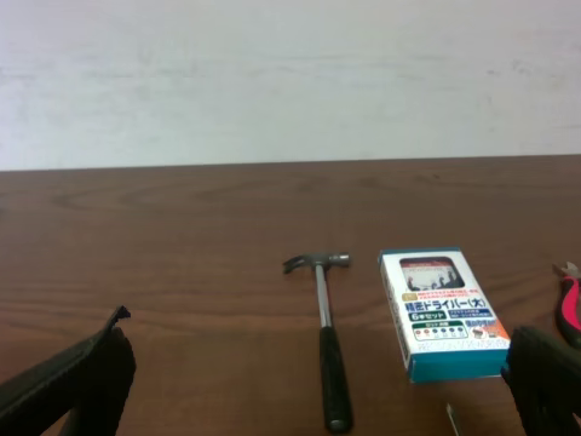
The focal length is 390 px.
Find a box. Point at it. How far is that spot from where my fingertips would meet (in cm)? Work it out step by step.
Where the fingertips would meet: at (315, 360), depth ≈ 9.5 cm
Box: at (453, 337), depth ≈ 28.4 cm
Forward = object depth - fingertip depth = 28.4 - 9.5 = 18.9 cm
Right of the fingertips ≈ 10.0 cm
Down from the fingertips ≈ 5.3 cm
Distance = √(forward² + right² + down²) = √(18.9² + 10.0² + 5.3²) = 22.0 cm
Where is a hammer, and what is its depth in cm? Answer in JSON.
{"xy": [337, 405], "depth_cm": 25.4}
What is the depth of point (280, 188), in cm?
54.5
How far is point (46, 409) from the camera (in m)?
0.07
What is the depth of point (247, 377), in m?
0.28
